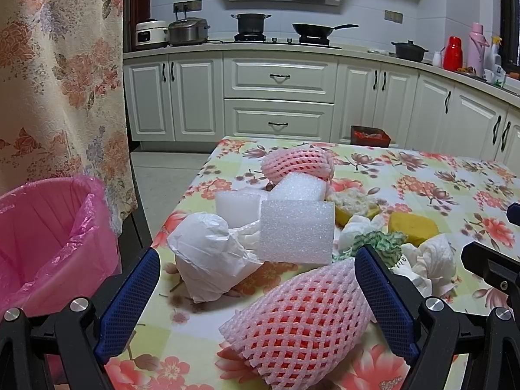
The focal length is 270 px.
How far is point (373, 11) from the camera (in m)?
1.745
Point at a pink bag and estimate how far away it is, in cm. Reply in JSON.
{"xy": [40, 247], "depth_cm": 30.2}
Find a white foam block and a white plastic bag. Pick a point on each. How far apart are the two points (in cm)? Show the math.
White foam block: at (296, 228), depth ≈ 21.3 cm
White plastic bag: at (214, 263), depth ≈ 22.7 cm
Gap in the image plane ≈ 7.8 cm
Depth gap = 22.7 − 21.3 = 1.4 cm
Straight-line distance = √(gap in the image plane² + depth gap²) = √(7.8² + 1.4²) = 7.9 cm
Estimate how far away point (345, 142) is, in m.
1.784
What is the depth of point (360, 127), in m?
1.701
